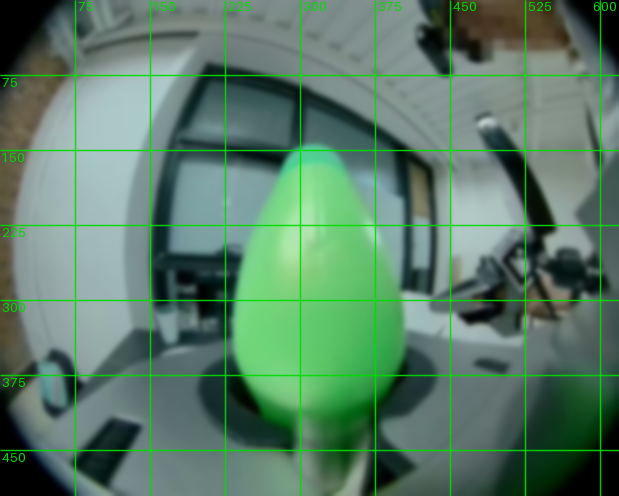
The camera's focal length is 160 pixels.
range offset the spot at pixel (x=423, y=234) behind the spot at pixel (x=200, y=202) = 1.21 metres
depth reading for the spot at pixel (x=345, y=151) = 1.46 metres
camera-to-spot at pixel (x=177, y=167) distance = 0.81 metres
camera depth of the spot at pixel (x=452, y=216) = 2.00 metres
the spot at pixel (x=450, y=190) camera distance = 1.99 metres
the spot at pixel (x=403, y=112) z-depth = 1.30 metres
